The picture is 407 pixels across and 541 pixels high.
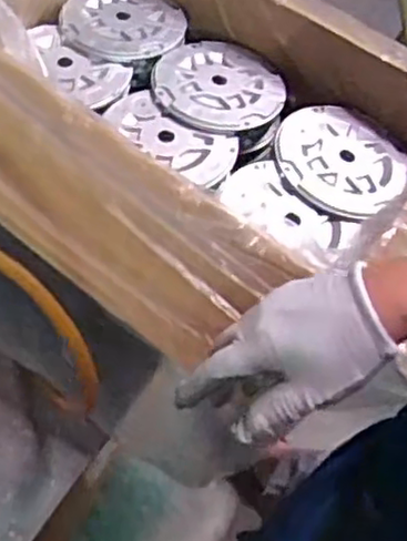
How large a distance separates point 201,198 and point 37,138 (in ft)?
0.519

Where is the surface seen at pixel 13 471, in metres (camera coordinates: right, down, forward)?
(-0.170, 0.176, 0.696)

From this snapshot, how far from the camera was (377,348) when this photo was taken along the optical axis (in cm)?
47.2

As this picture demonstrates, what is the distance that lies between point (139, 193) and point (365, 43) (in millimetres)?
293

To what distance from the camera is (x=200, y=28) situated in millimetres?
809

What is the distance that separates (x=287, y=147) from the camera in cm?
70.7

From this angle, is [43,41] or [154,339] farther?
[43,41]

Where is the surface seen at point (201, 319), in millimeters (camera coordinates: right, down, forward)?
(-2, 37, 597)

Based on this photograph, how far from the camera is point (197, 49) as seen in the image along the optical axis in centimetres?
76.9

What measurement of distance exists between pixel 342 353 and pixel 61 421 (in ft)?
1.065

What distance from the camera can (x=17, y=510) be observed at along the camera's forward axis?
67.7cm

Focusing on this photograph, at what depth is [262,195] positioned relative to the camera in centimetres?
68.3

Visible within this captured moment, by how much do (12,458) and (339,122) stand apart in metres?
0.445

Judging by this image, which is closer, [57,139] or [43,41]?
[57,139]

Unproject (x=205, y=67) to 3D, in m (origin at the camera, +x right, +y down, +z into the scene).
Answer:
(0.003, -0.213, 0.759)

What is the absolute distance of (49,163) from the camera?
625 millimetres

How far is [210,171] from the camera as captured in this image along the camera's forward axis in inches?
27.37

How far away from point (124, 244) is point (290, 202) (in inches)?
6.58

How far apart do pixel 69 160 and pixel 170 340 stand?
171mm

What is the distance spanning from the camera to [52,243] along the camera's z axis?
63.7 centimetres
